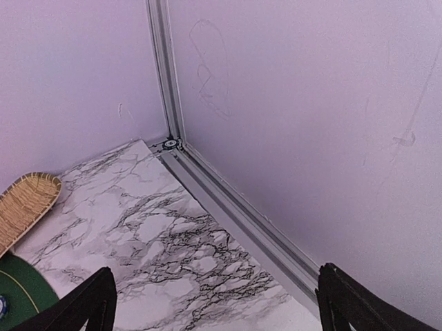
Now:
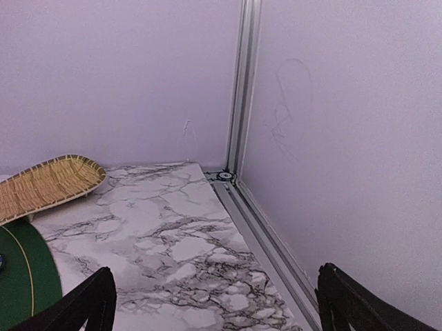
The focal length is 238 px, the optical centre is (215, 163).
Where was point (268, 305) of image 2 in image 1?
[234, 260]
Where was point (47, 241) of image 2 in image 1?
[34, 265]
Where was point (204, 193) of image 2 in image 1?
[153, 169]
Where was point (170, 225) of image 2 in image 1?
[131, 210]
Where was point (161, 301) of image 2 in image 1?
[143, 283]
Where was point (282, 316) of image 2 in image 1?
[249, 266]
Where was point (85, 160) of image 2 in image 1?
[39, 175]
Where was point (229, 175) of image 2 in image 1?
[174, 142]
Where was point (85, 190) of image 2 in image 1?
[48, 206]
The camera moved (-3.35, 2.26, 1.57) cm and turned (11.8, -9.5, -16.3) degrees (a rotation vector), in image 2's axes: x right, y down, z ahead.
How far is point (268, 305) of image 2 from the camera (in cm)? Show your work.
In image 1: (234, 260)
Lens distortion: too large to triangulate
Estimated depth ≈ 21.8 cm
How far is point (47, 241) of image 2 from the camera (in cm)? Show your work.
In image 1: (34, 265)
Lens distortion: too large to triangulate
Estimated depth ≈ 25.9 cm
